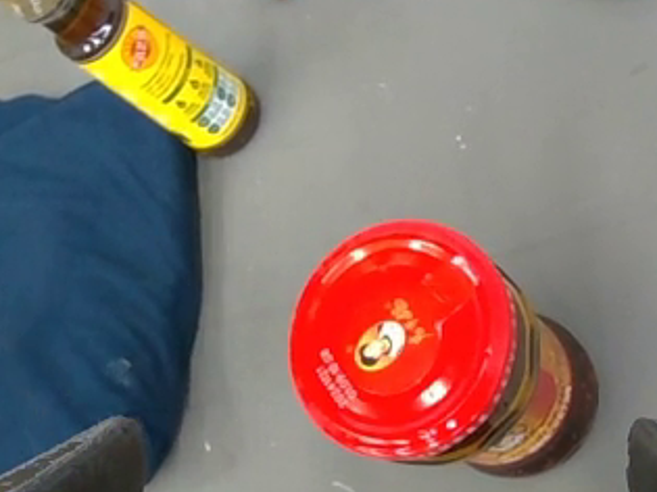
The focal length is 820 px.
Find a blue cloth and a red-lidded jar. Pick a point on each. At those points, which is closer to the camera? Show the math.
Blue cloth: pixel (63, 213), depth ~ 42.7 cm
Red-lidded jar: pixel (426, 359), depth ~ 21.4 cm
Depths: 21.4 < 42.7
Answer: red-lidded jar
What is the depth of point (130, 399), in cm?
37.2
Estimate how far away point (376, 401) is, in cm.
21.8
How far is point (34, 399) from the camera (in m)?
0.379
